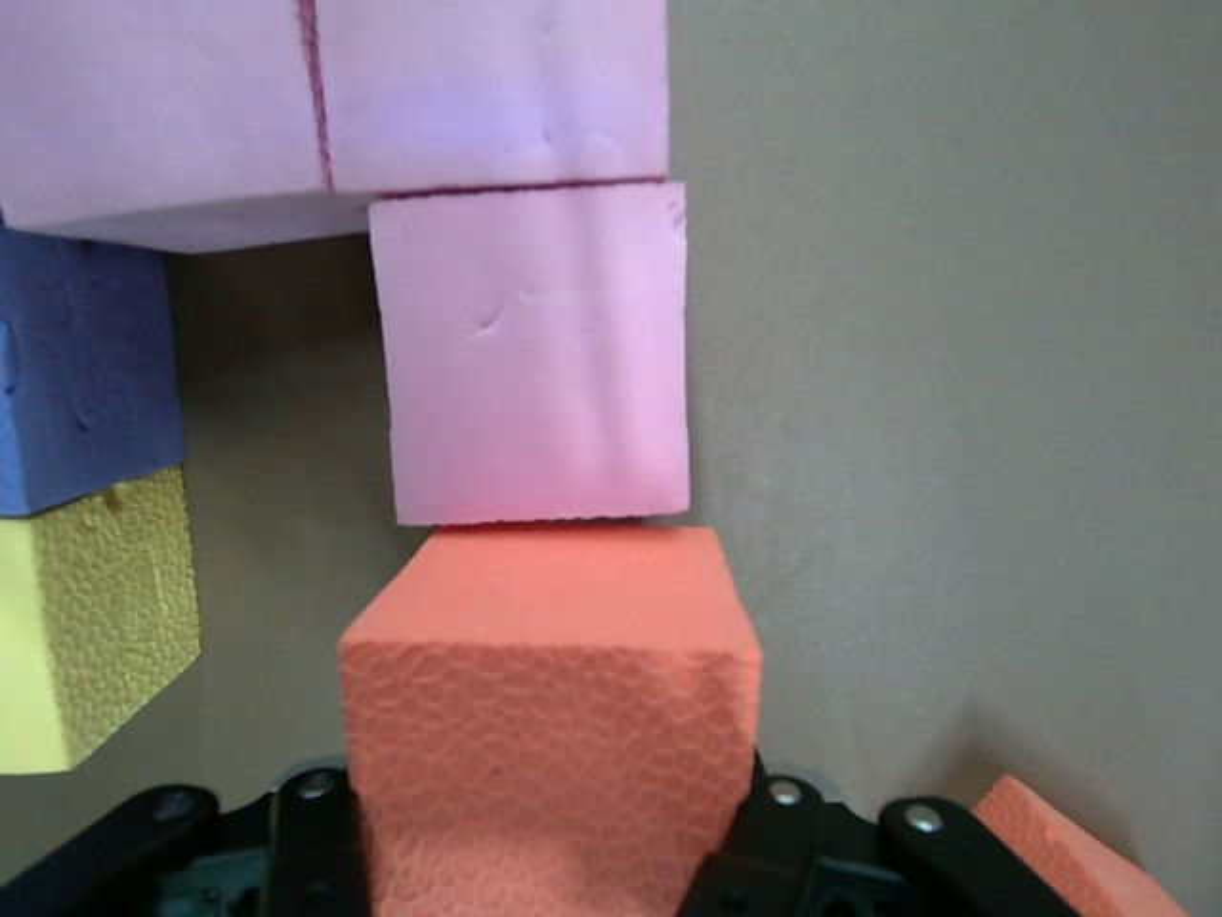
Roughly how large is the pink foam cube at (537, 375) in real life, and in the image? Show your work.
Physical size ≈ 6.1 cm
Opposite edges: (526, 192), (546, 518)
Apparent size = √((546 − 526)² + (518 − 192)²) = 327 px
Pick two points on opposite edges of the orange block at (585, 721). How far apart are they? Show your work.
Physical size ≈ 5.9 cm
Opposite edges: (346, 721), (757, 721)
Apparent size = 757 − 346 = 411 px
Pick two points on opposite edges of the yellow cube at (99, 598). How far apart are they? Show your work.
Physical size ≈ 6.0 cm
Opposite edges: (99, 491), (99, 746)
Apparent size = 746 − 491 = 255 px
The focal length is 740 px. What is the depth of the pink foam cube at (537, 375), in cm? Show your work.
Depth = focal length × physical size / apparent size = 740 × 6.1 / 327 = 13.8 cm
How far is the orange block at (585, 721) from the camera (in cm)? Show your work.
Depth = focal length × physical size / apparent size = 740 × 5.9 / 411 = 10.6 cm
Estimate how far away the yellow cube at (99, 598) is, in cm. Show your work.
Depth = focal length × physical size / apparent size = 740 × 6.0 / 255 = 17.4 cm
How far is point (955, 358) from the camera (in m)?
0.20
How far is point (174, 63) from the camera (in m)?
0.13
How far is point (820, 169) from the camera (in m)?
0.19
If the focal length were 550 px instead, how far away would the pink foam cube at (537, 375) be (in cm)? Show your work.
Depth = focal length × physical size / apparent size = 550 × 6.1 / 327 = 10.3 cm
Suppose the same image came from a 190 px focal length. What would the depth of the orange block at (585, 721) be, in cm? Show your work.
Depth = focal length × physical size / apparent size = 190 × 5.9 / 411 = 2.7 cm
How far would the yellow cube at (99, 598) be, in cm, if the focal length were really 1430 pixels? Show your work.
Depth = focal length × physical size / apparent size = 1430 × 6.0 / 255 = 33.6 cm
